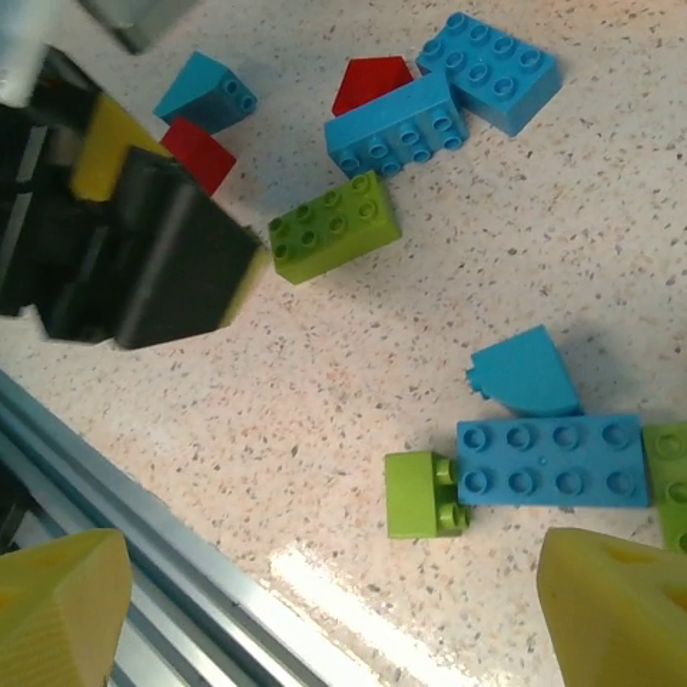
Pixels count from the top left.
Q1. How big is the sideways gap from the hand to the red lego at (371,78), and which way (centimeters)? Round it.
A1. Right by 2 centimeters.

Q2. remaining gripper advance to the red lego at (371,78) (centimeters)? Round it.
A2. 25 centimeters.

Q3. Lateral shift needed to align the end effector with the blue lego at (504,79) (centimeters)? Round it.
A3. Right by 8 centimeters.

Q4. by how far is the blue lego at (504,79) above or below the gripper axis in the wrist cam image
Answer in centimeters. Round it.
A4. Up by 7 centimeters.

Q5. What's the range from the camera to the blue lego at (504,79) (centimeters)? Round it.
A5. 25 centimeters.

